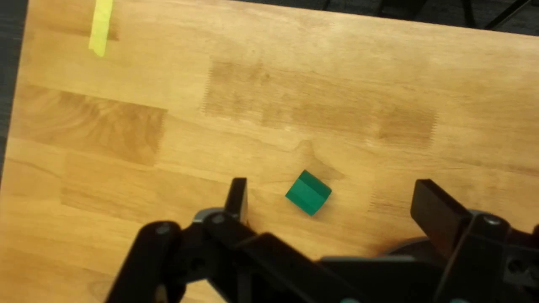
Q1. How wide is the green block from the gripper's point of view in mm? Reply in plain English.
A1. Probably around 39 mm.

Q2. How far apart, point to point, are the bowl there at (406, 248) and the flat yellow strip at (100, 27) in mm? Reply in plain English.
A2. Close to 469 mm.

